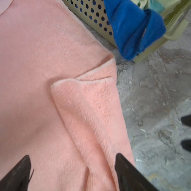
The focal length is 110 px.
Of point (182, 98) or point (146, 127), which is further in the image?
point (182, 98)

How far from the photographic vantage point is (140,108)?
25.4 centimetres

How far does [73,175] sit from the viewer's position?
17.9 centimetres

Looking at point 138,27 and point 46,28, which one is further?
point 46,28

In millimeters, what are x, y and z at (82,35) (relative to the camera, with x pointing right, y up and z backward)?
(-32, 135, -262)

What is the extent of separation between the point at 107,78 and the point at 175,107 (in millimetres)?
166

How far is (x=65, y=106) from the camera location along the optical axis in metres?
0.202

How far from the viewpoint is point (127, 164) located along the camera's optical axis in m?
0.082

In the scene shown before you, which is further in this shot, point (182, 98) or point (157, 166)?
point (182, 98)

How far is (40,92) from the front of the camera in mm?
197

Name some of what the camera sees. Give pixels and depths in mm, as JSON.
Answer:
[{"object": "blue towel", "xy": [134, 28], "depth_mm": 200}]

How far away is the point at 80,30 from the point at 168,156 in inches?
12.51

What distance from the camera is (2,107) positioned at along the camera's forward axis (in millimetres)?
168

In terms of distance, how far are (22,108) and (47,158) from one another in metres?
0.098

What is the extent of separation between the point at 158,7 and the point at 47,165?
41.1 centimetres

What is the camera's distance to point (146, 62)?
0.968ft

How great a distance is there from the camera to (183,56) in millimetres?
334

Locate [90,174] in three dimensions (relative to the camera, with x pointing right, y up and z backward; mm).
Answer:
(-10, -130, -188)
